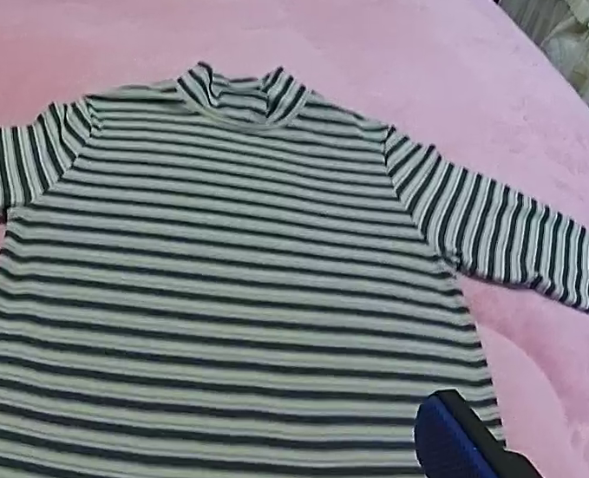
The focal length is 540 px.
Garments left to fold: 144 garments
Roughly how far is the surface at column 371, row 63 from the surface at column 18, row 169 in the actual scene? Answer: around 55.0 centimetres
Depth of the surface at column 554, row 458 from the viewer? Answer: around 39.5 centimetres
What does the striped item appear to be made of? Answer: Knitted fabric
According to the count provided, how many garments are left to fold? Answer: There are 144 garments left to fold.
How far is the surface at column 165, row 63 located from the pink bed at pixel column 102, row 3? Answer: around 24.2 centimetres
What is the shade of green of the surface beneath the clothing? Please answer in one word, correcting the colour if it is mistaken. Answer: Pink
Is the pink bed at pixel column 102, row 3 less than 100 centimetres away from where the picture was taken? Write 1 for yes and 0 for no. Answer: 1
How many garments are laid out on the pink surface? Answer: There is one garment laid out on the pink surface.
